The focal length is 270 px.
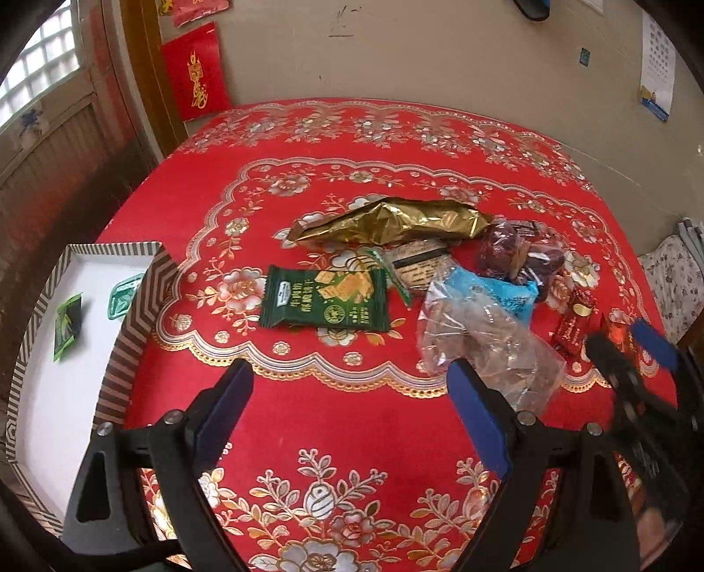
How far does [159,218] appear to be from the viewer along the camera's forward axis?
281mm

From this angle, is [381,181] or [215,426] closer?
[215,426]

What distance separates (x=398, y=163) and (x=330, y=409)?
0.303 meters

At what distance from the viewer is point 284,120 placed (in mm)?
424

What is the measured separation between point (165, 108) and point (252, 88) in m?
0.255

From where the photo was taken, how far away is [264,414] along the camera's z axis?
0.163 m

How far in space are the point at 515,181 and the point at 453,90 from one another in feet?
1.017

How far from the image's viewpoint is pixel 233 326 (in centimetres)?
19.8

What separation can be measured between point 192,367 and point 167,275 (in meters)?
0.095

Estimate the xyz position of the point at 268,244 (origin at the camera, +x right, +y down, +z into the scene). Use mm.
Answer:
(-75, -43, 244)

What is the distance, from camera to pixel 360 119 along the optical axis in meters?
0.417

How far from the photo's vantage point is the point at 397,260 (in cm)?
20.8

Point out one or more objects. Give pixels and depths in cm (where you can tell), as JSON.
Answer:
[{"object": "clear plastic bag", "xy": [484, 339]}, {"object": "gold foil bag", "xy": [392, 221], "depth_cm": 22.3}, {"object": "green cracker packet", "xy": [326, 300], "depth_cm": 19.9}, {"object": "white tray", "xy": [57, 396]}, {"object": "blue packet", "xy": [506, 295], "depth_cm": 17.6}]

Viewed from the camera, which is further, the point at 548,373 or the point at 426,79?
the point at 426,79

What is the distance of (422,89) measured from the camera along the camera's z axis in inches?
18.02

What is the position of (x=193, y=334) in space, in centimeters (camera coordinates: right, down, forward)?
(-12.7, 3.6, 19.3)

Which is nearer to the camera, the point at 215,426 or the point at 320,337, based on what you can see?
the point at 215,426

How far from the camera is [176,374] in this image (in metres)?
0.175
